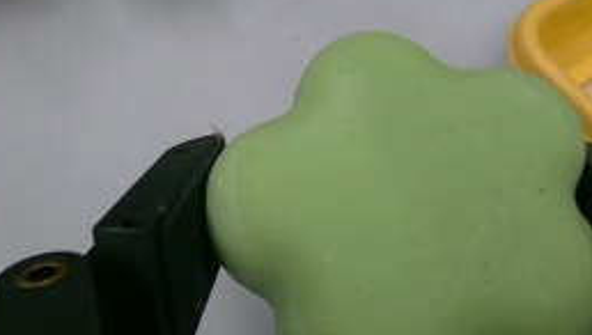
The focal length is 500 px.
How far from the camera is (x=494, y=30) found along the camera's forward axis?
197 mm

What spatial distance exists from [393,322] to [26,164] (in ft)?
0.55

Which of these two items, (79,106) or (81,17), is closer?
(79,106)

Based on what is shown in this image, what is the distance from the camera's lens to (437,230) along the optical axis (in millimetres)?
69

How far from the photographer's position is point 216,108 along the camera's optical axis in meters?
0.19

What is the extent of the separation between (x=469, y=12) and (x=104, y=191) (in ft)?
0.52

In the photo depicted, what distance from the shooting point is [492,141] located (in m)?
0.07

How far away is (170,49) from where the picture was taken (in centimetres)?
20.7

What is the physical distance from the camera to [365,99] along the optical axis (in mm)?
78

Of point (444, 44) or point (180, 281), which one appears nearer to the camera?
point (180, 281)

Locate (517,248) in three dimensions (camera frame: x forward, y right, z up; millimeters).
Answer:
(69, 32, -12)

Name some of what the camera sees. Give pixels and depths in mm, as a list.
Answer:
- green flower-shaped soap (411, 230): 69 mm

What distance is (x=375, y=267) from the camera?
2.66 inches

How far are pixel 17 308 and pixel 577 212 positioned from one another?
3.06 inches

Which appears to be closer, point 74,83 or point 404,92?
point 404,92

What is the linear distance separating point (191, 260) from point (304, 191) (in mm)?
20

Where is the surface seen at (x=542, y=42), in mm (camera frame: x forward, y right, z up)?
(159, 83, 42)

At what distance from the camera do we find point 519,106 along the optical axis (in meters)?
0.08
